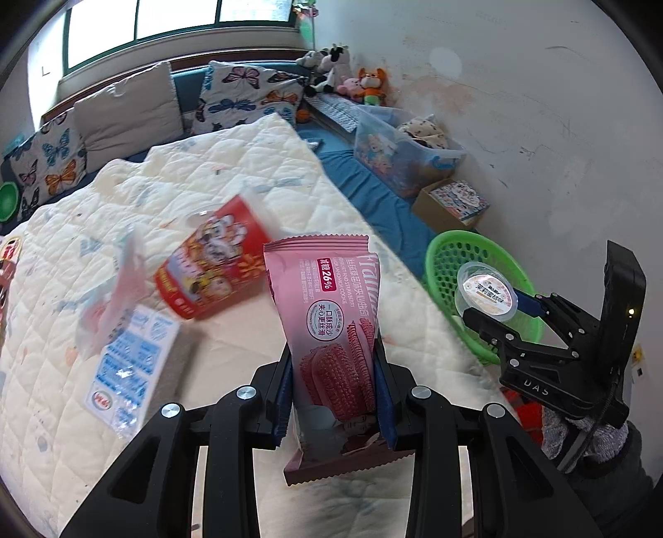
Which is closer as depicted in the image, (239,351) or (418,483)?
(418,483)

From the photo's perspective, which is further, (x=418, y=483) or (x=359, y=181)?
(x=359, y=181)

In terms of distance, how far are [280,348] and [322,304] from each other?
0.409ft

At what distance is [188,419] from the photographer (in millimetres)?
67

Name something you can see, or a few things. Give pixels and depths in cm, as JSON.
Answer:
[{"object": "quilted bed", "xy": [249, 174], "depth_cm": 35.8}]

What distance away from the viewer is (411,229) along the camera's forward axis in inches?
32.75

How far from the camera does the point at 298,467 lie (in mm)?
95

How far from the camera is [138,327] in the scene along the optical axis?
0.515 feet

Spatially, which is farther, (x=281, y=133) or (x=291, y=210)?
(x=281, y=133)

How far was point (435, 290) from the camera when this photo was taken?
1.109 feet

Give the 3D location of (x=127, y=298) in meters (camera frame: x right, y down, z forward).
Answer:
(-0.161, 0.013, 0.155)

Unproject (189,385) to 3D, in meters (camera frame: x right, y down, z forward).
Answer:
(-0.121, 0.089, 0.181)

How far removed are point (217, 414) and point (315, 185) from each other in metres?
0.355

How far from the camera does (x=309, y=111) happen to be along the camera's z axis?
4.196 feet

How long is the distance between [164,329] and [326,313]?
5.39 inches

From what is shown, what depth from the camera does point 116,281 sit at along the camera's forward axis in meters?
0.144

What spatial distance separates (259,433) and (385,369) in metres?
0.053

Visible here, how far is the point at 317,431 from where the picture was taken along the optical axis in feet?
0.318
